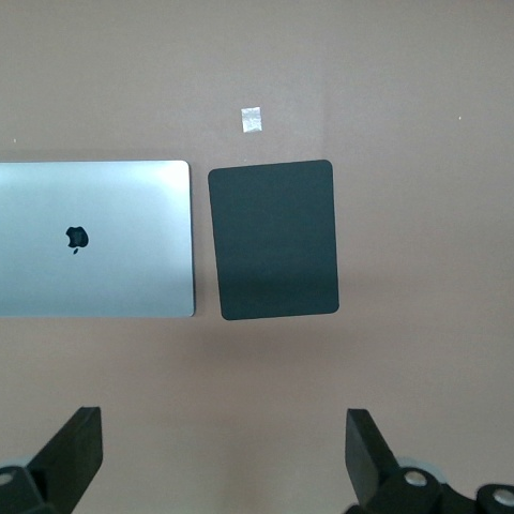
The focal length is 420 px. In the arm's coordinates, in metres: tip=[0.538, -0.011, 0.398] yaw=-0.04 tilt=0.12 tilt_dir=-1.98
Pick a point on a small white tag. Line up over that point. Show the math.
Small white tag: pixel (253, 112)
Spot straight below the gripper: (256, 247)
Offset right in the image: about -0.002 m
Offset up in the image: about 0.174 m
Image right, in the arm's axes = (cos(yaw), sin(yaw)) = (cos(-0.04), sin(-0.04)) = (0.999, -0.040)
Image up, in the arm's axes = (-sin(yaw), cos(yaw)) = (0.040, 0.999)
Move = offset right * image right + offset up * image up = -0.002 * (0.999, -0.040) + 0.174 * (0.040, 0.999) = (0.005, 0.174) m
Goal = tip + move = (0.538, -0.011) + (0.005, 0.174) = (0.543, 0.163) m
Length of the move = sqrt(0.005^2 + 0.174^2) = 0.174 m
Lined up before moving (within 0.02 m)? 0.174 >= 0.02, so no
